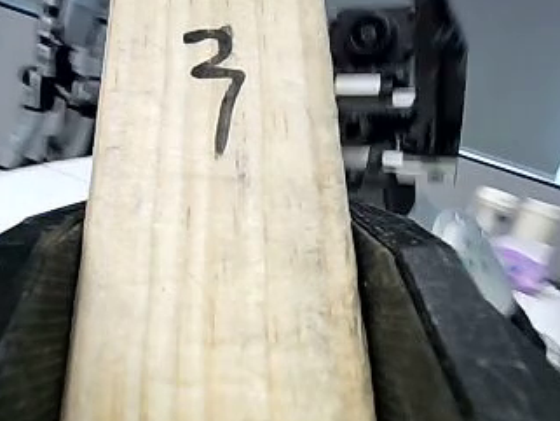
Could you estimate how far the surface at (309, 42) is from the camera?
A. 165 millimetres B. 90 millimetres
B
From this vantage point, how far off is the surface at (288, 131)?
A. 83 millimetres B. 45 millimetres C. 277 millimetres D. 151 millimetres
A
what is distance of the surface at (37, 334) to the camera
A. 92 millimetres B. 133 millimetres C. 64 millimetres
C
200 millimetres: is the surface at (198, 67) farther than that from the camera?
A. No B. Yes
A
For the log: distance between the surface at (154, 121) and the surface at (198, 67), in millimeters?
12 millimetres.
